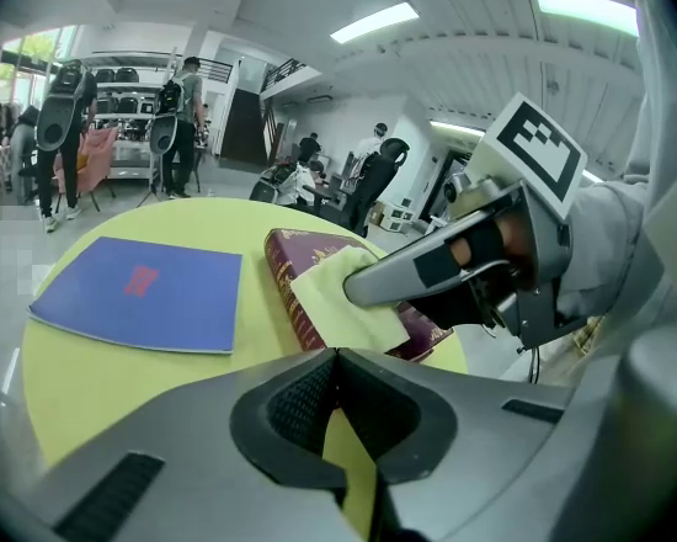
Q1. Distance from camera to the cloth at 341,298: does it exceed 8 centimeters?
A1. Yes.

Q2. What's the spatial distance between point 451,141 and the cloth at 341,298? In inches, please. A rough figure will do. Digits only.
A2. 242

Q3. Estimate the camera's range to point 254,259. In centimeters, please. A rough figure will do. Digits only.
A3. 25

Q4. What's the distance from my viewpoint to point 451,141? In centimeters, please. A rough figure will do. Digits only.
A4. 403

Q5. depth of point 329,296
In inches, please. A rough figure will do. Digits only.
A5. 5

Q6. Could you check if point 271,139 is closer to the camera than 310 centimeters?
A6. No.

